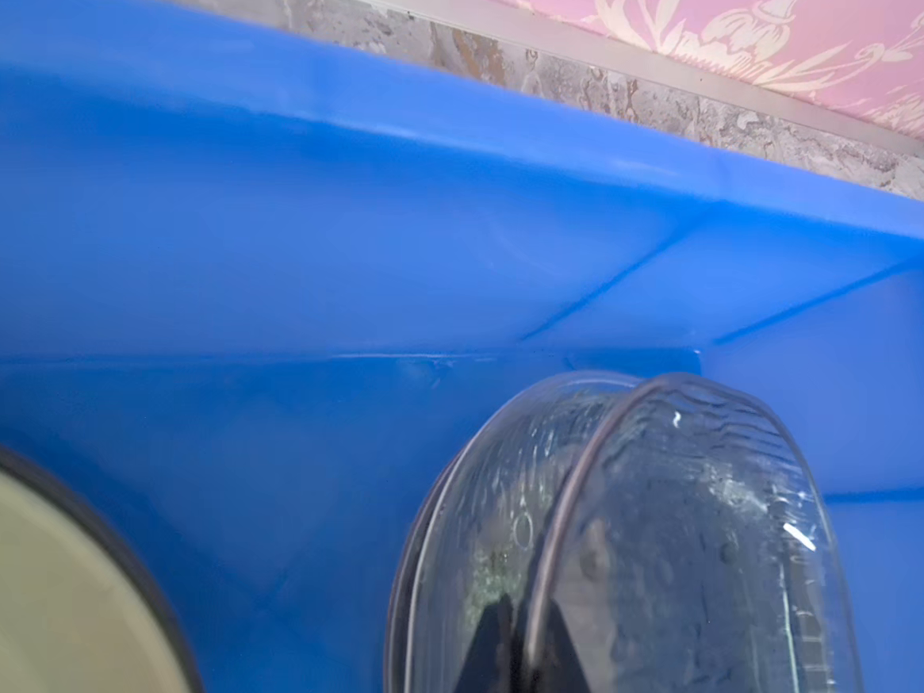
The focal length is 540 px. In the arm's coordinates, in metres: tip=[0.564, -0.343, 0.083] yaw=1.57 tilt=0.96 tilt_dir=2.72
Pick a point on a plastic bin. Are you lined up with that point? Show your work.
Plastic bin: pixel (214, 254)
Spot straight below the gripper: (519, 632)
Gap right in the picture ≈ -0.057 m
Gap up in the picture ≈ 0.056 m
Picture right, in the arm's axes = (cos(yaw), sin(yaw)) = (cos(1.57), sin(1.57)) = (0.001, 1.000)
Picture up, in the arm's axes = (-sin(yaw), cos(yaw)) = (-1.000, 0.001)
Move = gap right × picture right + gap up × picture up = -0.057 × (0.001, 1.000) + 0.056 × (-1.000, 0.001) = (-0.056, -0.057) m
Target = tip + move = (0.564, -0.343) + (-0.056, -0.057) = (0.508, -0.400) m
Distance to move = √((-0.056)² + (-0.057)²) = 0.080 m
Lined up (within 0.02 m)? 0.080 ≥ 0.02, so no
